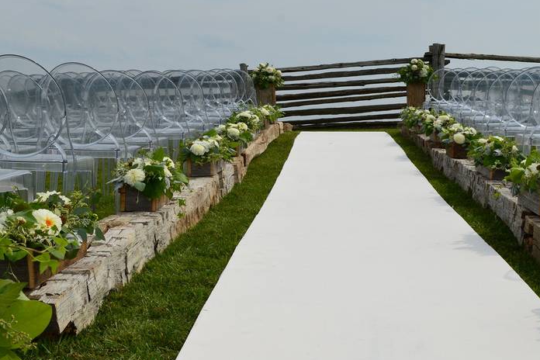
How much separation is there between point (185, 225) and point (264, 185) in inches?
90.5

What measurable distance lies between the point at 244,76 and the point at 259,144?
3204mm

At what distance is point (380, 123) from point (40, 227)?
1384cm

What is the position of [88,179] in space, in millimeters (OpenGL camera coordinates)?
(-1337, 3, -5289)

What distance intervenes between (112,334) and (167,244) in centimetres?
147

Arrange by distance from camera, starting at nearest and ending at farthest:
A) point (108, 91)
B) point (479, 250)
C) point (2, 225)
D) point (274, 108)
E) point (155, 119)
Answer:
point (2, 225) < point (479, 250) < point (108, 91) < point (155, 119) < point (274, 108)

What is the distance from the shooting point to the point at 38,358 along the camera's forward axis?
2.71 metres

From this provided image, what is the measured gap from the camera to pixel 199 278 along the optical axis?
3722 mm

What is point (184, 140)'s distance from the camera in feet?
20.0

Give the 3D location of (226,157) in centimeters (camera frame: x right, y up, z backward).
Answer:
(-37, 20, -615)

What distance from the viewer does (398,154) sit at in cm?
941

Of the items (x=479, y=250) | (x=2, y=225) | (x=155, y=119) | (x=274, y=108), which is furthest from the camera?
(x=274, y=108)

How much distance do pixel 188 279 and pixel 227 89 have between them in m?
6.51

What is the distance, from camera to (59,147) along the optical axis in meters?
5.04

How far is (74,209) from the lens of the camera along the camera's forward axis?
10.8 feet

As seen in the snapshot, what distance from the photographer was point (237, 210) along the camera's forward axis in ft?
18.5

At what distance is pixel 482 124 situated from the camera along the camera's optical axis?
8064 mm

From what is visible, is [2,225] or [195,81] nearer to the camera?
[2,225]

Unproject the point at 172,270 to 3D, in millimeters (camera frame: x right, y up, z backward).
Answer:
(-524, -487, -3857)

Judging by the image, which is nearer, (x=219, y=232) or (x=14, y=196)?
(x=14, y=196)

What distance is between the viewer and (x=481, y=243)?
4.38 m

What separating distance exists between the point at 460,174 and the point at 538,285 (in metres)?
3.27

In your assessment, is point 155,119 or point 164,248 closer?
point 164,248
